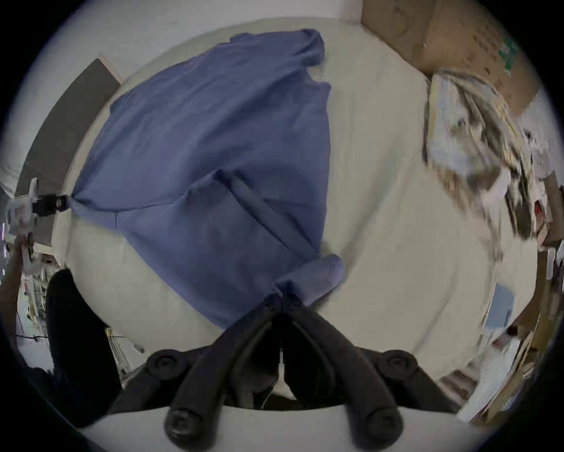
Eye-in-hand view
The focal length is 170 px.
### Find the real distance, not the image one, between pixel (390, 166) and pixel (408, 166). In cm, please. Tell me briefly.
Measured in 3D, the distance from pixel (390, 166) to pixel (408, 166) is 2.7 cm.

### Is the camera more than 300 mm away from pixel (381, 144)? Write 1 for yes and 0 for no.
0

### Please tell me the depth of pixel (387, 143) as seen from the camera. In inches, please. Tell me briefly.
Along the camera's viewing axis, pixel (387, 143) is 6.0 in out.

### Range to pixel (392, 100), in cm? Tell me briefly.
Pixel (392, 100) is at a depth of 15.9 cm.

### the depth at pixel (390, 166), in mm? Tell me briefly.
From the lens, pixel (390, 166) is about 147 mm away.

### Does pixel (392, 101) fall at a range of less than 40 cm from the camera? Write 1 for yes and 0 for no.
1

